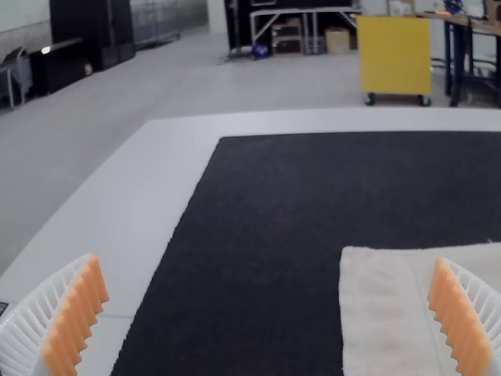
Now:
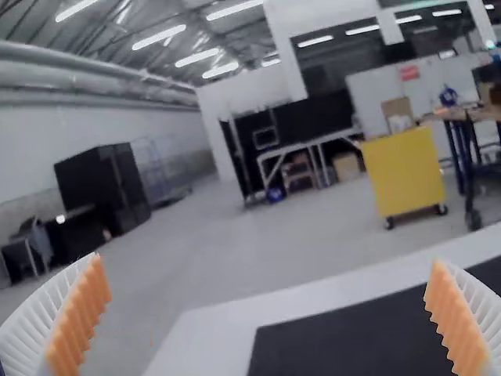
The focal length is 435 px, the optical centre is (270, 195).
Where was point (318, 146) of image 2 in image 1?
[314, 15]
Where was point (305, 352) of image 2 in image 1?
[265, 164]
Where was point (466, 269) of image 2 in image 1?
[448, 130]
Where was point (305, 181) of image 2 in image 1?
[294, 44]
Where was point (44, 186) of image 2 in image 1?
[35, 20]
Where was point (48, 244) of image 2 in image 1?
[29, 75]
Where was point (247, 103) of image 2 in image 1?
out of view
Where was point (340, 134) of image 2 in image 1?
[338, 9]
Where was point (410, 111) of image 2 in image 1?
[413, 2]
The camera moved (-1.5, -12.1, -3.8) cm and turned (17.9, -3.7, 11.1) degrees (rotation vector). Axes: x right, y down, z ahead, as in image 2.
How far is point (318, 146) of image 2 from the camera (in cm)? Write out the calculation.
In image 1: (314, 15)
Lens distortion: too large to triangulate
Estimated depth ≈ 660.7 cm
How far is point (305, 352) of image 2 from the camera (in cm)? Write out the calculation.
In image 1: (265, 164)
Lens distortion: too large to triangulate
Estimated depth ≈ 78.4 cm
